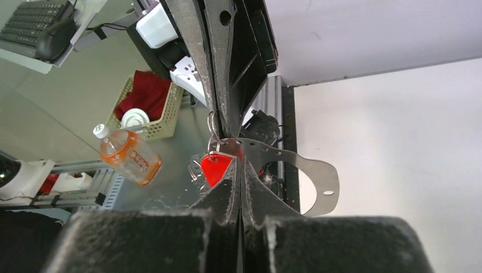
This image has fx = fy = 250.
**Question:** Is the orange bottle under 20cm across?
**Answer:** Yes

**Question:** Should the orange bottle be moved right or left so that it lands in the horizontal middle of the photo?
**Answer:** Right

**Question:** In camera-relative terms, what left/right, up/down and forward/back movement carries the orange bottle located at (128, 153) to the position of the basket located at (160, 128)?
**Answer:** Right by 2.7cm, up by 6.6cm and forward by 14.8cm

